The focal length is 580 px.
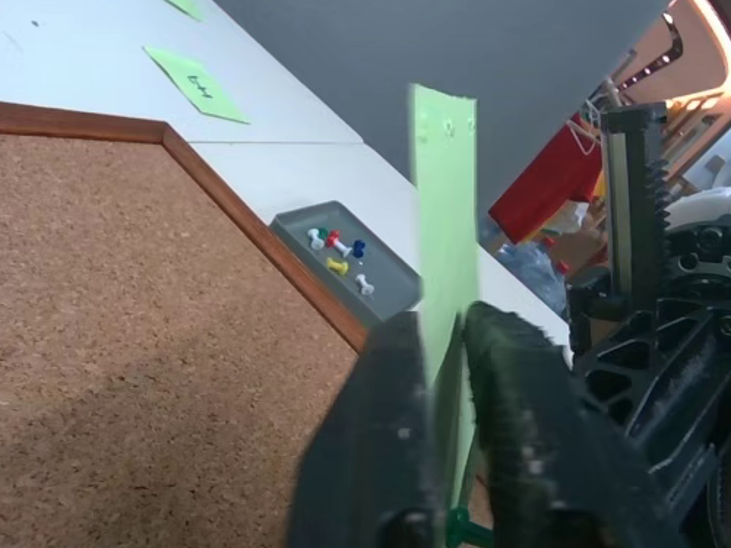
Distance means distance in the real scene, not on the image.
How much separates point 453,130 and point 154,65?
0.39 metres

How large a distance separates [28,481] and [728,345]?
0.16 metres

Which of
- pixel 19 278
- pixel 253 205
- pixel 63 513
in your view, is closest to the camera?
pixel 63 513

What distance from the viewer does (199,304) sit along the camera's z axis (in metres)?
0.22

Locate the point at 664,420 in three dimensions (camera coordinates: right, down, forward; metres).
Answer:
(0.050, 0.024, 0.092)

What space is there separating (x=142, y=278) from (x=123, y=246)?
0.02 m

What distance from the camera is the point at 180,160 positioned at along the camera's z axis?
30.1cm

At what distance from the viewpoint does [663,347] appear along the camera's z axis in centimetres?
11.0

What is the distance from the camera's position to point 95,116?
281 mm

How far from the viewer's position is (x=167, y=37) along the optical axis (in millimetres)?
488

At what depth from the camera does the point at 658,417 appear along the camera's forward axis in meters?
0.09

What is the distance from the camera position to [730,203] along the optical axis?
0.13 meters

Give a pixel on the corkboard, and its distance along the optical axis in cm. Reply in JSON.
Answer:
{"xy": [105, 364], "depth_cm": 17.5}

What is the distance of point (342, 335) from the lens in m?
0.27

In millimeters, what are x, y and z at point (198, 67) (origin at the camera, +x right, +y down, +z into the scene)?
(-138, -171, 481)

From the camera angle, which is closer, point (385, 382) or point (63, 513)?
point (385, 382)

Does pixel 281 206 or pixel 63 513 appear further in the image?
pixel 281 206

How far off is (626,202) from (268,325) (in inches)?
6.09
